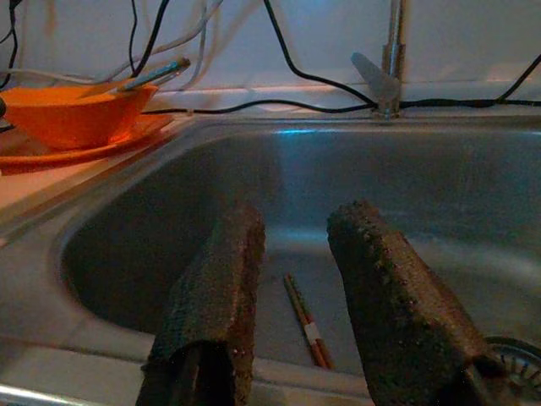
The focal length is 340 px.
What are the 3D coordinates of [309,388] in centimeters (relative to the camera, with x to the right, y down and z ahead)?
(1.1, 4.9, 8.6)

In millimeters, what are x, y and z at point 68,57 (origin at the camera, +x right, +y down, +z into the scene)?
(-323, -228, 551)

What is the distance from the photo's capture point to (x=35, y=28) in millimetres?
551

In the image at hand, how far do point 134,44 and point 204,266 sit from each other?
0.54 metres

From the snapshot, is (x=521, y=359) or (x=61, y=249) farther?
(x=521, y=359)

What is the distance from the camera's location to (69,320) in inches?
5.28

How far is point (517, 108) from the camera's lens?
41.9 centimetres

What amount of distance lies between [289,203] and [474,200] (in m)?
0.22

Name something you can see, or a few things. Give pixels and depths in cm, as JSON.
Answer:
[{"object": "sink drain", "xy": [515, 355], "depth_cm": 32.2}]

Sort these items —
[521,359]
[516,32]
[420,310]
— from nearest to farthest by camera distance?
[420,310] → [521,359] → [516,32]

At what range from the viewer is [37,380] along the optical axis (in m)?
0.10

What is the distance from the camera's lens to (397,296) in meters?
0.07

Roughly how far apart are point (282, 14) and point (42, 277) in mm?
428

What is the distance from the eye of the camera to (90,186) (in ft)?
0.91

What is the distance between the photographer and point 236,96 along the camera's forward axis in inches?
20.31

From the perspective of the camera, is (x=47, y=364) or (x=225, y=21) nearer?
(x=47, y=364)

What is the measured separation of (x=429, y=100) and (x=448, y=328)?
18.37 inches

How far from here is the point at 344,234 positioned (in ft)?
0.30
